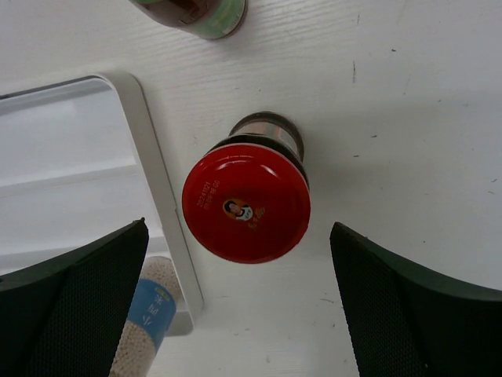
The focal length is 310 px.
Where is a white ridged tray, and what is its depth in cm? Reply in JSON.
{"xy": [82, 169], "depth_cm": 30.2}
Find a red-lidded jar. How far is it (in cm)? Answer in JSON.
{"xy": [246, 199], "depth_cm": 15.3}
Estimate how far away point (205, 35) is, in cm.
21.6
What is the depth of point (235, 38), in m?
0.247
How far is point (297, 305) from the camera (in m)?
0.342
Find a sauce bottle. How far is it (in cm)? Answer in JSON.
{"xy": [208, 19], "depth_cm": 17.6}
